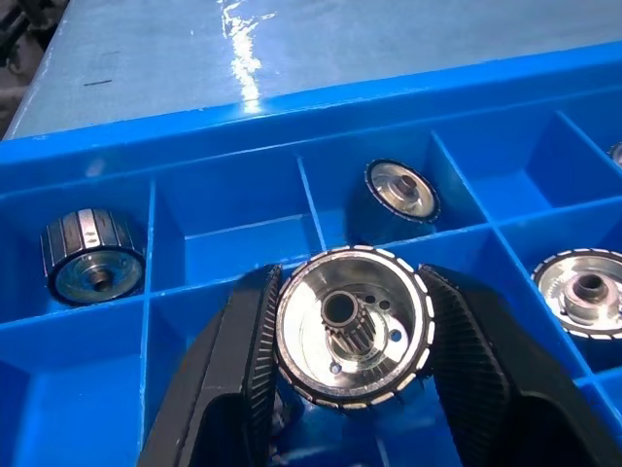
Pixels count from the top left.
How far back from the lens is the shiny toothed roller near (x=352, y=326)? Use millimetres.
It's 81 millimetres away.

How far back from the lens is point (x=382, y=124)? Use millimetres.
It's 153 millimetres away.

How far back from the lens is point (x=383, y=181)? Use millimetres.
It's 152 millimetres away.

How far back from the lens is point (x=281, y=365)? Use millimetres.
It's 82 millimetres away.

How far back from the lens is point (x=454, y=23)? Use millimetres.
It's 308 millimetres away.

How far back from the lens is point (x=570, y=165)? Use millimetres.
It's 162 millimetres away.

